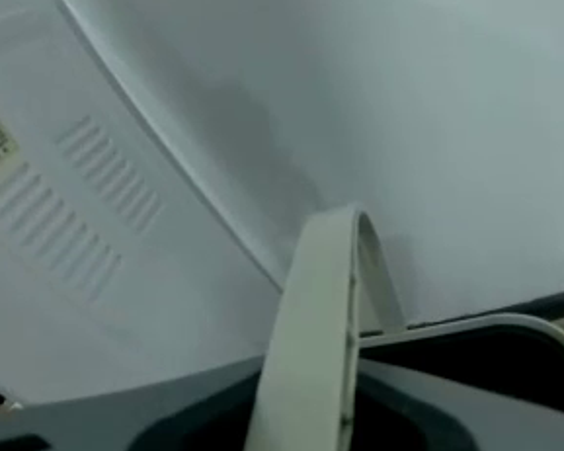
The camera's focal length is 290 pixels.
The camera is separated from the point at (235,129) by eleven inches.
Measured from the camera, the point at (330,186) is twelve inches away.
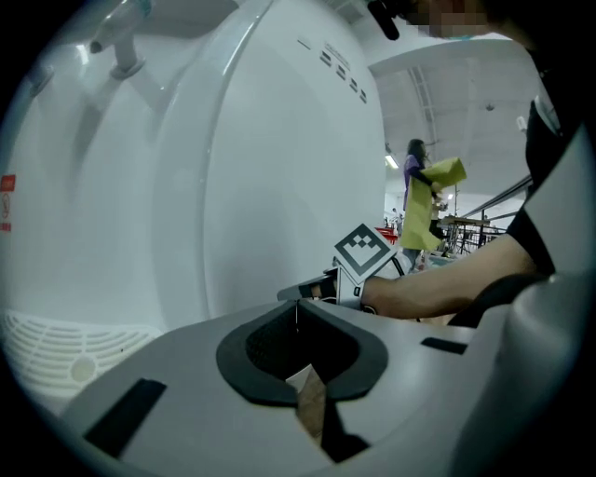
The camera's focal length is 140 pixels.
The camera is separated from the point at (387,302) by six inches.
Measured from the camera, the point at (389,197) is one hundred ninety-four inches away.
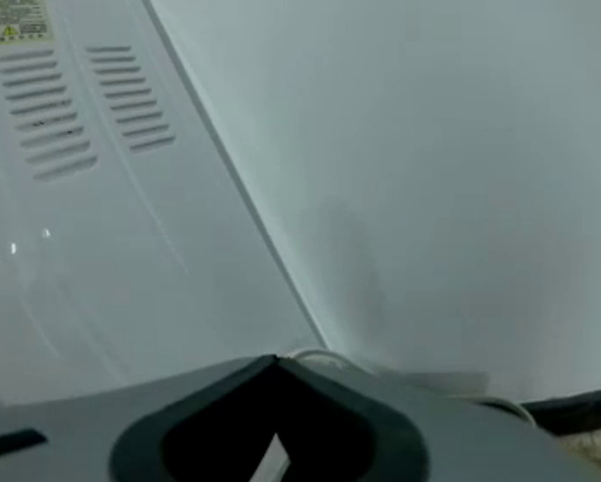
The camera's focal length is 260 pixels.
The camera is separated from the point at (259,154) by ten inches.
Measured from the camera, the point at (147,367) is seven inches away.
